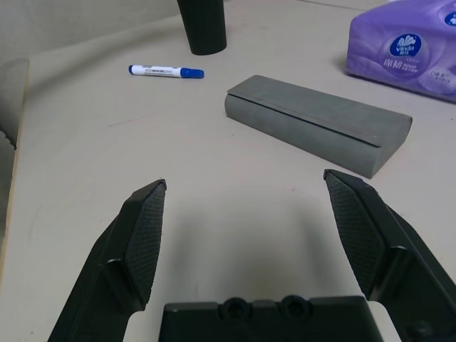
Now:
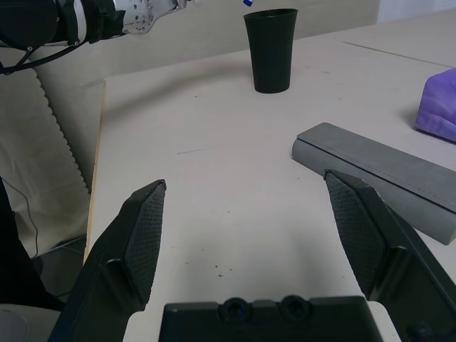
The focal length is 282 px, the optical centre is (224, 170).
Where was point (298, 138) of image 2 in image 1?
[229, 93]
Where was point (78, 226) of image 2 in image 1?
hidden
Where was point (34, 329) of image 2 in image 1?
out of view
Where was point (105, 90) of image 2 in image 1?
[28, 69]
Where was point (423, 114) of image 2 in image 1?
[352, 57]
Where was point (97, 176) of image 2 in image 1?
[18, 161]
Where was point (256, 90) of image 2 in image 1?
[193, 52]
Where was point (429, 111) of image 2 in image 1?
[356, 53]
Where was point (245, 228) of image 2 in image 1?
[177, 191]
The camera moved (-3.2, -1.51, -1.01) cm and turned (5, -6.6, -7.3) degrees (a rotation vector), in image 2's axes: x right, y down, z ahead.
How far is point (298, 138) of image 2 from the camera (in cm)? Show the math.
Match in image 1: (229, 93)
Lens distortion: small
Without the rotation = (229, 93) rotated by (-5, 6.6, 7.3) degrees = (269, 121)
Parallax in x = 269 - 298 = -29 px
Pixels from centre = 269 - 224 = 45 px
Depth = (focal length · move right - pixels from centre · move ahead) / parallax = (282 · (-3.2) - 45 · (-1.01)) / (-29) = (-902.4 - (-45.45)) / (-29) = -856.95 / (-29) = 29.6 cm
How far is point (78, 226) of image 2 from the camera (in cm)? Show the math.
Match in image 1: hidden, so can't triangulate
Depth by eye ≈ 126.6 cm
